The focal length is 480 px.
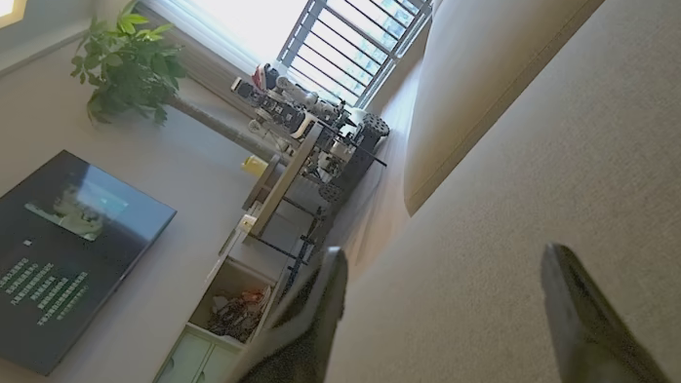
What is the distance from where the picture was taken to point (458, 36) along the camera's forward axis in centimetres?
99.7

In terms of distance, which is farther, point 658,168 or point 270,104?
point 270,104

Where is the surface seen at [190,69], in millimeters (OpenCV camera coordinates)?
(-1268, -1051, 4570)

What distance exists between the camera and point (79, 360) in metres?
2.561

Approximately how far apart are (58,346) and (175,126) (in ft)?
6.496

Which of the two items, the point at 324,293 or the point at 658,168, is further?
the point at 658,168

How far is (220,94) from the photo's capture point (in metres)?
4.591

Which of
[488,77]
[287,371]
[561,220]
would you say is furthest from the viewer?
[488,77]

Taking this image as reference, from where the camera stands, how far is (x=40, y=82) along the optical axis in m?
3.739

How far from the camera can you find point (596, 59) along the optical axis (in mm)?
323

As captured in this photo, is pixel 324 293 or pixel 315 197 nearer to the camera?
pixel 324 293

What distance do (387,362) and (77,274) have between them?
9.196ft

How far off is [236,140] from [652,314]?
3956 mm

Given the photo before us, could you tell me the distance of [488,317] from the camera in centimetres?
27.7

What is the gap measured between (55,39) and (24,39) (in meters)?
0.220

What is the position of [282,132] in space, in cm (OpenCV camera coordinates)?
(-37.6, -39.7, 342.6)

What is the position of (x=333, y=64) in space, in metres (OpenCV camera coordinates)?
(-0.050, -1.139, 4.511)

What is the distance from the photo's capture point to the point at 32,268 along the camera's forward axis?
2706mm

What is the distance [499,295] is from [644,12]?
0.709 feet

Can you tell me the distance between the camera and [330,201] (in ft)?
11.407

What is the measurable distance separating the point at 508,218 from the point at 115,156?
363.4 centimetres

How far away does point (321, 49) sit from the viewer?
4.454 metres

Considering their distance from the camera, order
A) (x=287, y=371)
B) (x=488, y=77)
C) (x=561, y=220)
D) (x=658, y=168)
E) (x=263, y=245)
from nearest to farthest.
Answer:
(x=287, y=371) → (x=658, y=168) → (x=561, y=220) → (x=488, y=77) → (x=263, y=245)
